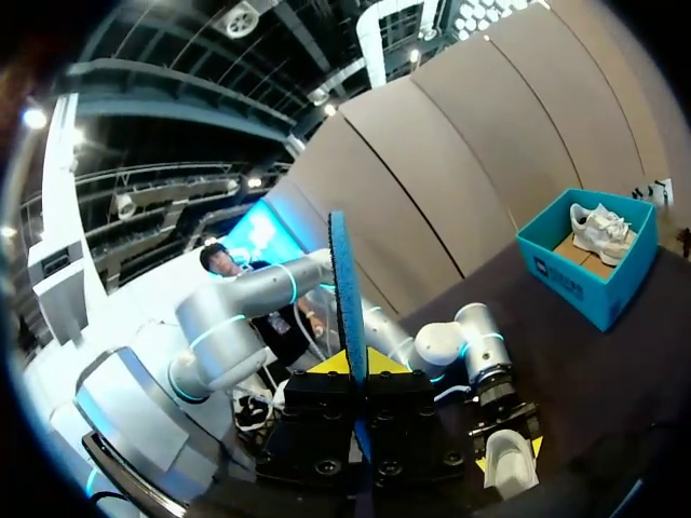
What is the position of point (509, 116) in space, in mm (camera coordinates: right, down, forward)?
(1129, -1139, 1168)

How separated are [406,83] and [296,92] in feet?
14.900

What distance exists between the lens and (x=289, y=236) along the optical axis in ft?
6.138

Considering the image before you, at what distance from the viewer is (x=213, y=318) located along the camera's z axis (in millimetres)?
309

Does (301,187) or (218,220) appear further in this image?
(218,220)

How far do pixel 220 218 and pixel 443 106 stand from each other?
225.49 inches

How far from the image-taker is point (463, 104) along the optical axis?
51.07 inches

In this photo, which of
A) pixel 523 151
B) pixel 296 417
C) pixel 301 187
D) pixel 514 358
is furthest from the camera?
pixel 301 187

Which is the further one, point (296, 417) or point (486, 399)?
point (486, 399)

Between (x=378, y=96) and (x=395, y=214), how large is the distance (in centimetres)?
91.9

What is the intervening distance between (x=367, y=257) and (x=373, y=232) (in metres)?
0.267

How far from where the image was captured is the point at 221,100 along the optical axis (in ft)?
10.460

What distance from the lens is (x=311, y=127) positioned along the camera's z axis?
16.774 ft

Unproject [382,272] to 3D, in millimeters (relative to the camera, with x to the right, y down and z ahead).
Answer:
(196, 60, 2000)

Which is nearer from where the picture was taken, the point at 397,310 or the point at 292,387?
the point at 292,387

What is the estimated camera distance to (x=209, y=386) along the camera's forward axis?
306 millimetres

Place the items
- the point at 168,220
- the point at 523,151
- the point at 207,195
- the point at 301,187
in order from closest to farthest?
the point at 523,151
the point at 301,187
the point at 168,220
the point at 207,195

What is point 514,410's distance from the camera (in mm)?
266

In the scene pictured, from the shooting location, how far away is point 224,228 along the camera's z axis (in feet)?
17.708

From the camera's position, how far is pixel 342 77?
12.497 feet

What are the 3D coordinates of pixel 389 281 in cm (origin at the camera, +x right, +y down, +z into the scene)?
(25.8, 13.9, 203.0)

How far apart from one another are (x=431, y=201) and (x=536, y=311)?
46.90 inches

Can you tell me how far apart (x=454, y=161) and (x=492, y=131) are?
0.440m
